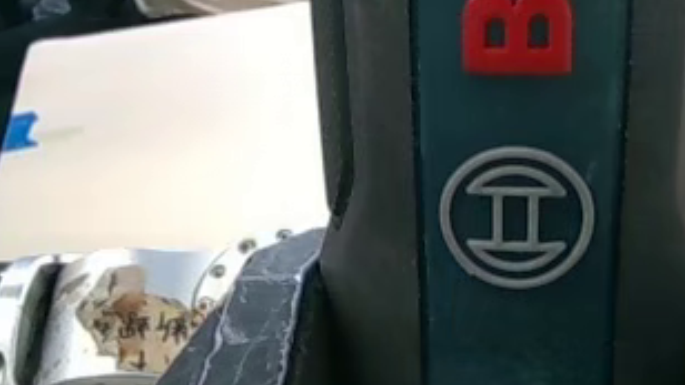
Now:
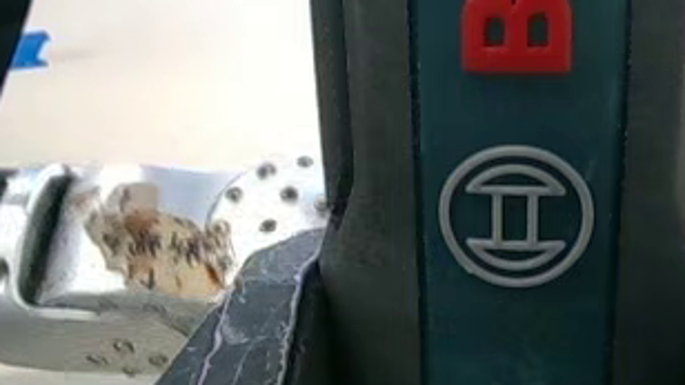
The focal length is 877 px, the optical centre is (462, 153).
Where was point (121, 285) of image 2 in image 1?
[113, 369]
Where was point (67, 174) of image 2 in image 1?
[58, 262]
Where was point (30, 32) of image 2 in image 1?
[18, 113]
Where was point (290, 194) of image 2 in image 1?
hidden
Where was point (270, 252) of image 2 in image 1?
on the gripper
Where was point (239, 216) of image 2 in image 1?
hidden
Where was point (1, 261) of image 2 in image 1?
out of view
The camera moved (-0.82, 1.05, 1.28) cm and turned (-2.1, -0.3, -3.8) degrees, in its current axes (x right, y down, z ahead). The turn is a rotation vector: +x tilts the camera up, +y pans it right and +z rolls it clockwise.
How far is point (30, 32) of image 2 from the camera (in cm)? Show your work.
In image 1: (18, 113)
Lens distortion: small
With the camera's turn undone = (18, 113) rotated by (2.1, 0.3, 3.8) degrees = (27, 52)
Parallax in y = 52 − 32 = 20 px
Pixels from centre = 52 − 153 = -101 px
Depth = (focal length × move down − pixels from centre × move ahead) ÷ parallax = (877 × 1.05 − (-101) × 1.28) ÷ 20 = (920.85 − (-129.28)) ÷ 20 = 1050.13 ÷ 20 = 52.5 cm
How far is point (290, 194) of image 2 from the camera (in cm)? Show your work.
In image 1: hidden, so can't triangulate
Depth by eye ≈ 26.0 cm
